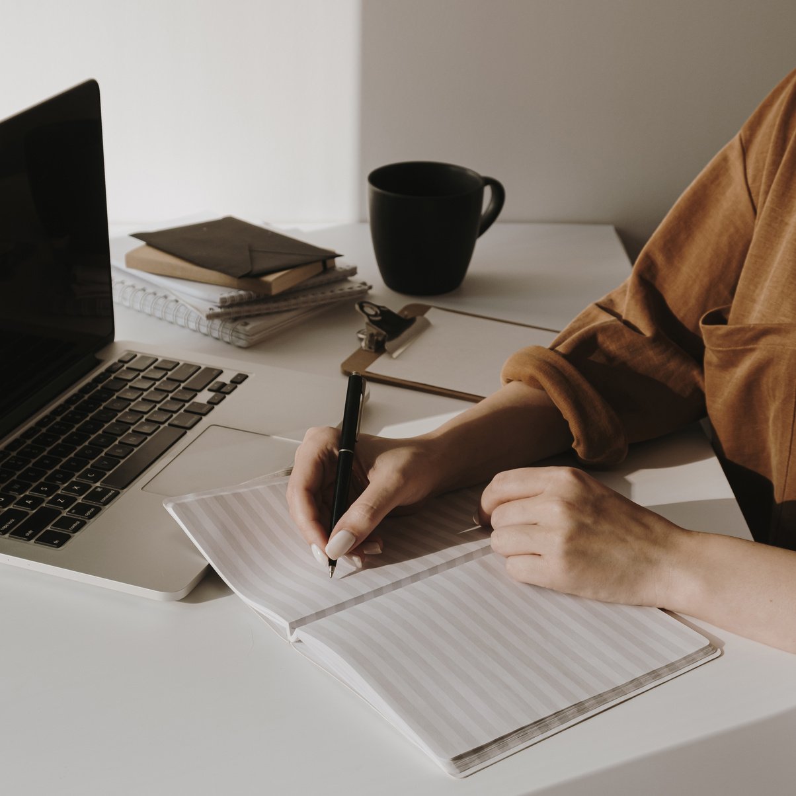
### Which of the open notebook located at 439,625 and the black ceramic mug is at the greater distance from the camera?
the black ceramic mug

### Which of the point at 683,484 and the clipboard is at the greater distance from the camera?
the clipboard

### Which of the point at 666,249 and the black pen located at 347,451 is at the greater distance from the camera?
the point at 666,249

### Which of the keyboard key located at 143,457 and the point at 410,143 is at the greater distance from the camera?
the point at 410,143

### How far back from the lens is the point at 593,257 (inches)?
approx. 49.6 inches

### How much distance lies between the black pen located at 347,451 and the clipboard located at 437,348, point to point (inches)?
approx. 10.2 inches

